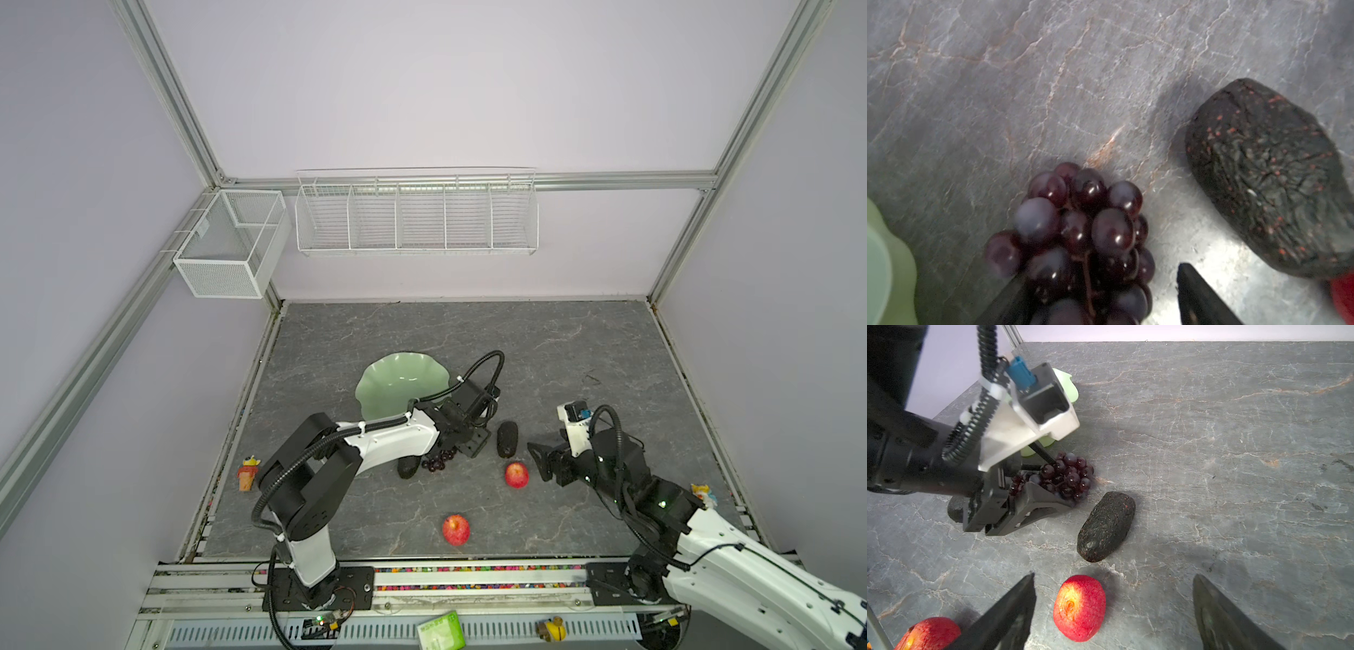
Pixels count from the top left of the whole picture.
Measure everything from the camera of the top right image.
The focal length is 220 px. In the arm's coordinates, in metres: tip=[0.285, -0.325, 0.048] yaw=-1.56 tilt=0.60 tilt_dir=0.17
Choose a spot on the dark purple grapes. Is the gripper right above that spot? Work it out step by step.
Dark purple grapes: pixel (1084, 232)
Going straight down, the gripper lands at: (1099, 280)
Gap right in the image ≈ -0.006 m
Gap up in the image ≈ 0.021 m
Image right, in the arm's axes = (cos(yaw), sin(yaw)) = (cos(-1.56), sin(-1.56)) = (0.011, -1.000)
Image up, in the arm's axes = (-sin(yaw), cos(yaw)) = (1.000, 0.011)
Move = gap right · image right + gap up · image up = -0.006 · (0.011, -1.000) + 0.021 · (1.000, 0.011) = (0.021, 0.006) m
Target = tip + move = (0.285, -0.325) + (0.021, 0.006) = (0.306, -0.319) m
Length of the move = √(0.021² + 0.006²) = 0.022 m
Lined up (within 0.02 m)? 0.022 ≥ 0.02, so no
